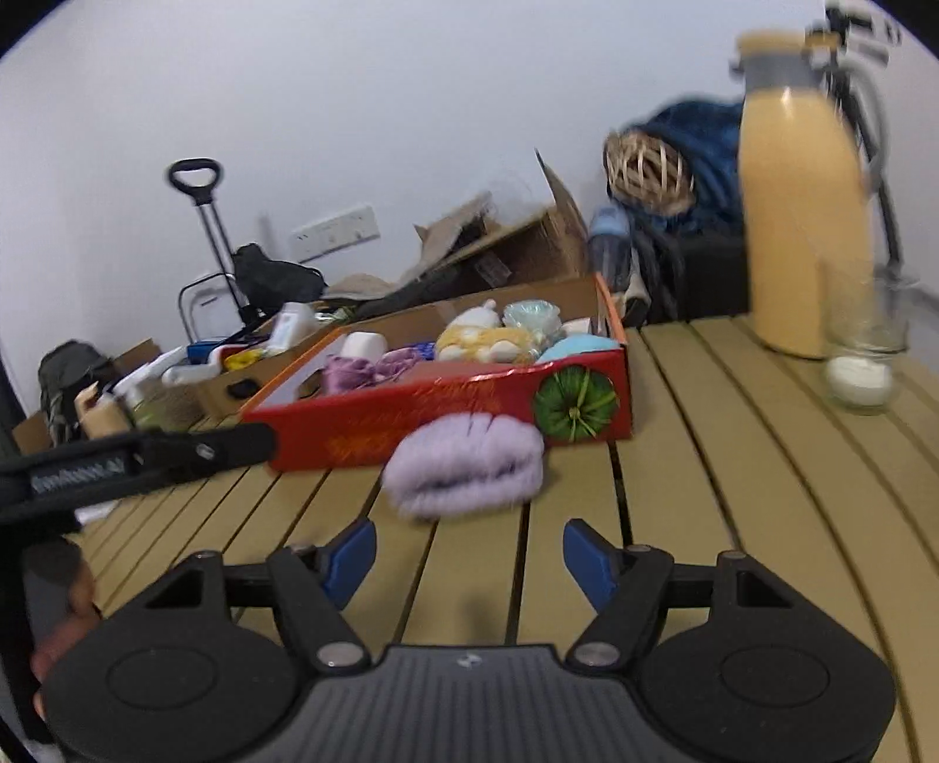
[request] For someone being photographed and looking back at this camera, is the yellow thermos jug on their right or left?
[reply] left
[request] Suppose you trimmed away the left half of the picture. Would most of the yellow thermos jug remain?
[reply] yes
